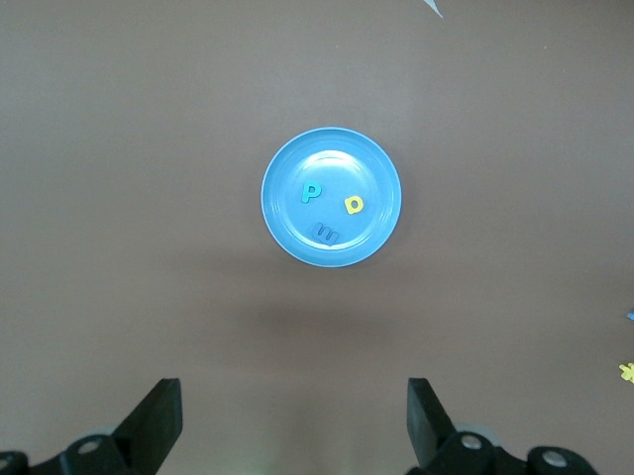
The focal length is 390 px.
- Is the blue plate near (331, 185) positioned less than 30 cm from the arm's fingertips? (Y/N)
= N
